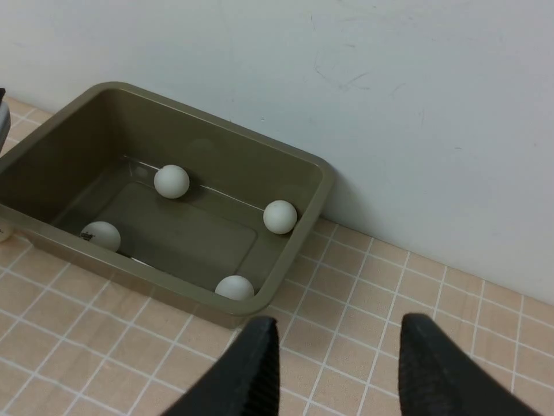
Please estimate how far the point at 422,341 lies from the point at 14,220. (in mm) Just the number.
479
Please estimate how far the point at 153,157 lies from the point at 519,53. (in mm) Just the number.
442
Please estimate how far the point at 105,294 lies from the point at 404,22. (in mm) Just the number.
396
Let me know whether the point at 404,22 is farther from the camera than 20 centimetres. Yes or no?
yes
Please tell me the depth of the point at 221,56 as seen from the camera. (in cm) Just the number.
57.0
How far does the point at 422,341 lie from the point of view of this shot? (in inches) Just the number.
3.8
